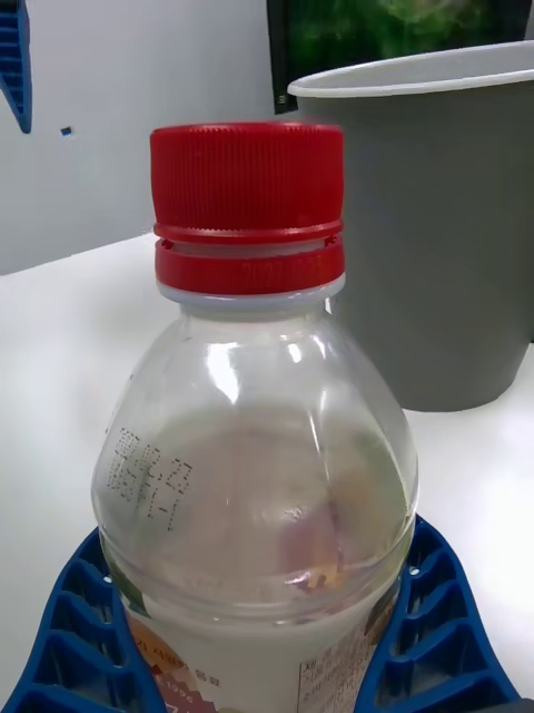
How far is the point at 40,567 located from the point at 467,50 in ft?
1.621

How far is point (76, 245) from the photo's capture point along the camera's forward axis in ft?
4.930

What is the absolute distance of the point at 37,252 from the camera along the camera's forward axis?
4.770 ft

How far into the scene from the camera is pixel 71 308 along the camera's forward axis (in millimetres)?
587

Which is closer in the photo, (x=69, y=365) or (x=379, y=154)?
(x=379, y=154)

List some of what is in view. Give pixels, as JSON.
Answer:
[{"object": "plastic bottle", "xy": [256, 501]}]

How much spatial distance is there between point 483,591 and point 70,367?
419 mm

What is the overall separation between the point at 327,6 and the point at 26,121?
129.3 centimetres

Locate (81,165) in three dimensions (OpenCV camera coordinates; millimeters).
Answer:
(-584, -627, 1402)

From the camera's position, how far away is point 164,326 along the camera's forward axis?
1.694ft

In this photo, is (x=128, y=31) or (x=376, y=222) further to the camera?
(x=128, y=31)

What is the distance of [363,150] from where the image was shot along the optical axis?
0.795 ft

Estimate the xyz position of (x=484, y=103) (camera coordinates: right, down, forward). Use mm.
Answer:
(103, -119, 200)

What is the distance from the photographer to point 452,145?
0.217 meters

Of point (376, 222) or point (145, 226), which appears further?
point (145, 226)

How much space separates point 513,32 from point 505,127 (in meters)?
1.645

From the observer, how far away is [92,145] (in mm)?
1391

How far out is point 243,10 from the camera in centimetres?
138.1
